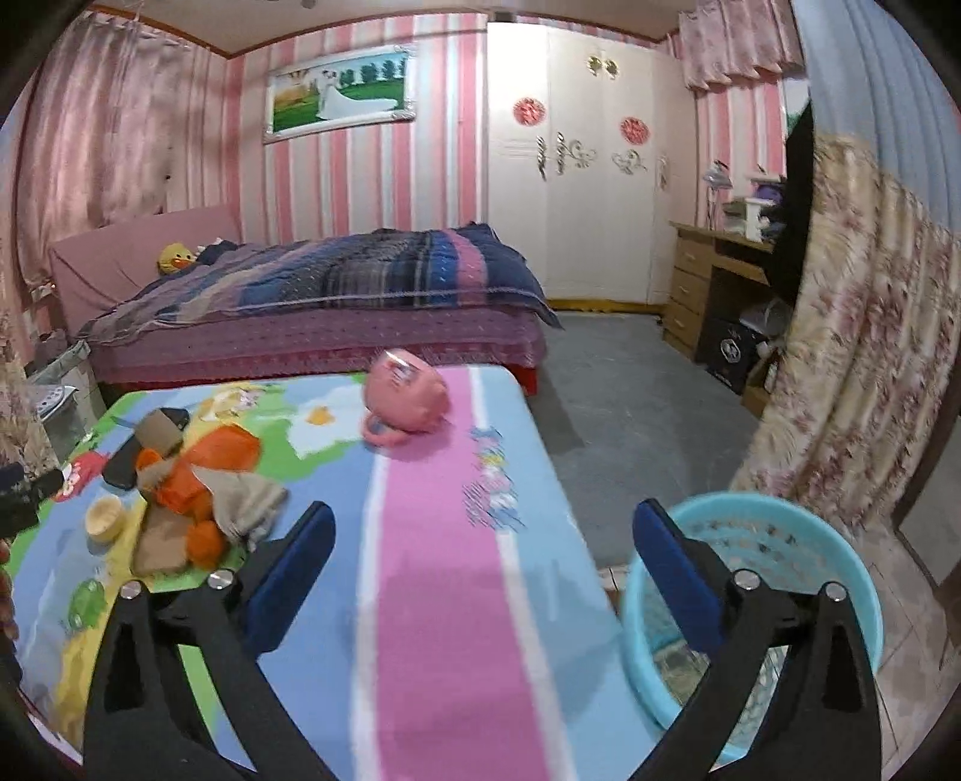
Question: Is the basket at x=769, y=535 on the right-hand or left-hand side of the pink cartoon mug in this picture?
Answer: right

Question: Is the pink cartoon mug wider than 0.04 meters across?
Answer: yep

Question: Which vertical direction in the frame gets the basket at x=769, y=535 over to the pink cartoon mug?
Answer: up

